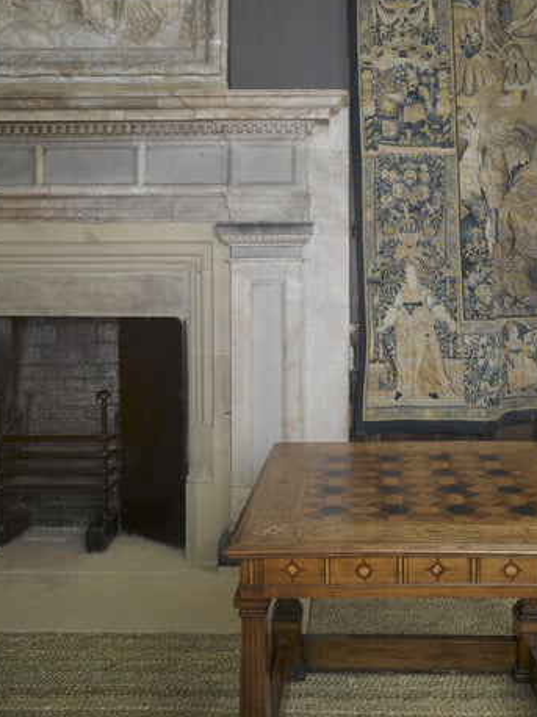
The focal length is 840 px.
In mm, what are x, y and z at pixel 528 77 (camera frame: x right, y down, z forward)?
(1330, -1440, 4289)

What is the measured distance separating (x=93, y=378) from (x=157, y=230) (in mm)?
1072

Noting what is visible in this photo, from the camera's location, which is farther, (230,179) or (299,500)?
(230,179)

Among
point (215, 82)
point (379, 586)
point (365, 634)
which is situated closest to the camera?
point (379, 586)

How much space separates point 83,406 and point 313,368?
1.40 m

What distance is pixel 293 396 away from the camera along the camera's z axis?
4.00 m

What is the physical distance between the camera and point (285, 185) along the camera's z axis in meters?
3.94

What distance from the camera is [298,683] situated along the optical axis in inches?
108

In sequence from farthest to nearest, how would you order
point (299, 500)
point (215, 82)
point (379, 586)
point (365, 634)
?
point (215, 82) > point (365, 634) > point (299, 500) > point (379, 586)

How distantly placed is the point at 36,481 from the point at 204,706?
6.86ft

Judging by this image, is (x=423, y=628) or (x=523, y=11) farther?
(x=523, y=11)

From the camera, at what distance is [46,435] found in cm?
430

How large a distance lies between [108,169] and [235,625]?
214cm

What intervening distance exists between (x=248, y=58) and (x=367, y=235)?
3.32 feet

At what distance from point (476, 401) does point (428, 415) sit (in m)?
0.24

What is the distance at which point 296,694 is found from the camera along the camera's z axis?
2677 millimetres

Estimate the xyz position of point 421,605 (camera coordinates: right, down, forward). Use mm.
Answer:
(615, 986, 3440)

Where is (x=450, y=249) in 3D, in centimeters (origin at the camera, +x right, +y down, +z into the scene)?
(86, -51, 398)

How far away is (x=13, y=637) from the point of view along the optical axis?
10.3 ft

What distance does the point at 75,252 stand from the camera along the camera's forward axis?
405 cm

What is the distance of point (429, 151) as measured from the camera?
3965 millimetres

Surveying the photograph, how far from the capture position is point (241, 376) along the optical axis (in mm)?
4003

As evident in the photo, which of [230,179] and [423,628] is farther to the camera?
[230,179]
